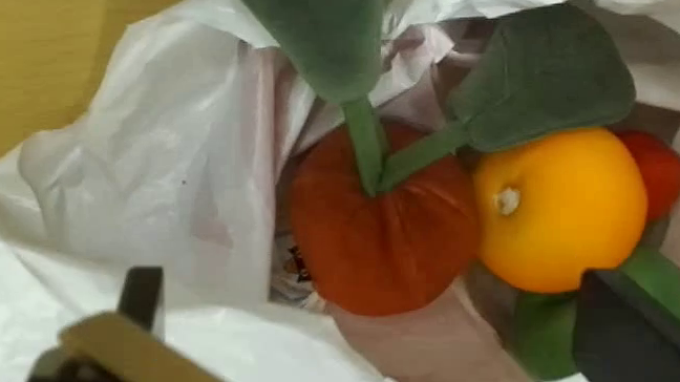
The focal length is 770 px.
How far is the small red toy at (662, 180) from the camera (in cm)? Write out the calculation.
Actual span: about 3.7 cm
Opposite edges: (643, 132), (673, 207)
Span in the image = sqrt((673 - 643)^2 + (207 - 132)^2) = 81 px
Distance = focal length * actual span / span in the image = 770 * 3.7 / 81 = 35.2 cm
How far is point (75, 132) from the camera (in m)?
0.340
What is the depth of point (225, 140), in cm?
34.7
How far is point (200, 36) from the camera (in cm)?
31.8
